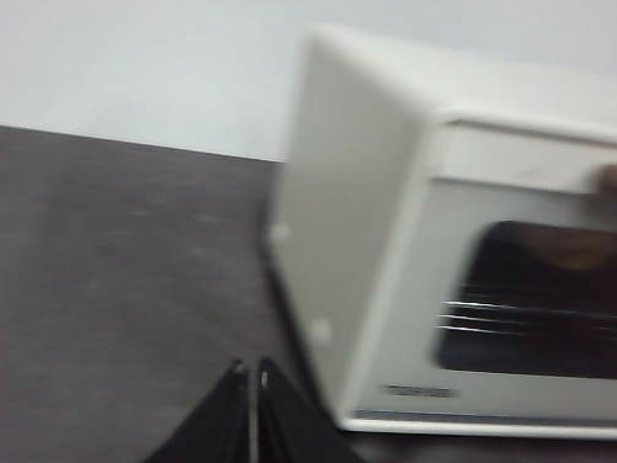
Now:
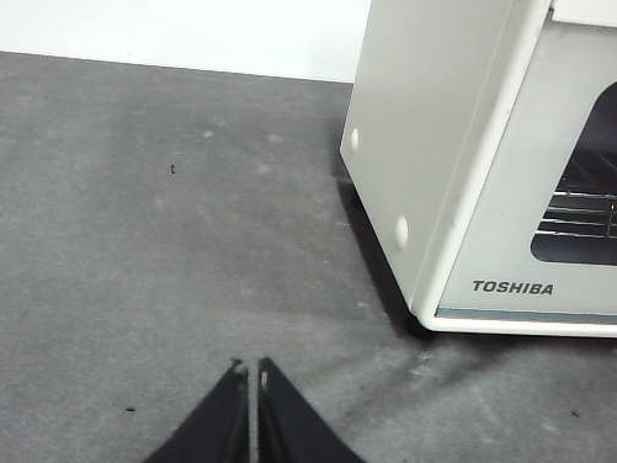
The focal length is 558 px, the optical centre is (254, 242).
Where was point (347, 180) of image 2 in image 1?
[276, 265]
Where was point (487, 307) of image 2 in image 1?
[399, 409]
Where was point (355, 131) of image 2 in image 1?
[284, 225]
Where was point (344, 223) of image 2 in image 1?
[272, 310]
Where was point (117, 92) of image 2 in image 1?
[52, 165]
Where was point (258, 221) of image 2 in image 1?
[189, 307]
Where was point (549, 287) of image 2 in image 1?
[452, 392]
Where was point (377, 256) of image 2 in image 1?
[300, 346]
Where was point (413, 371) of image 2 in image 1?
out of view
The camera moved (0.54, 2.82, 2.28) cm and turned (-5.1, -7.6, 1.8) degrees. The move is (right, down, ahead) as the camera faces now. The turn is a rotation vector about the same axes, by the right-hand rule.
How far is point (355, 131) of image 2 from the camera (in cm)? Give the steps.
Match in image 1: (284, 225)
Lens distortion: small
Corrected for the turn = (284, 225) rotated by (5.1, 7.6, -1.8) degrees = (358, 172)
Disparity in y = 172 - 131 = 41 px
Pixels from centre = 172 - 242 = -70 px
Depth = (focal length · move down - pixels from centre · move ahead) / disparity = (558 · 2.82 - (-70) · 2.28) / 41 = (1573.56 - (-159.6)) / 41 = 1733.16 / 41 = 42.3 cm
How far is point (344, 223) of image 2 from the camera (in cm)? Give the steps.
Match in image 1: (272, 310)
Lens distortion: small
Corrected for the turn = (272, 310) rotated by (5.1, 7.6, -1.8) degrees = (348, 259)
Disparity in y = 259 - 223 = 36 px
Pixels from centre = 259 - 242 = 17 px
Depth = (focal length · move down - pixels from centre · move ahead) / disparity = (558 · 2.82 - 17 · 2.28) / 36 = (1573.56 - 38.76) / 36 = 1534.8 / 36 = 42.6 cm
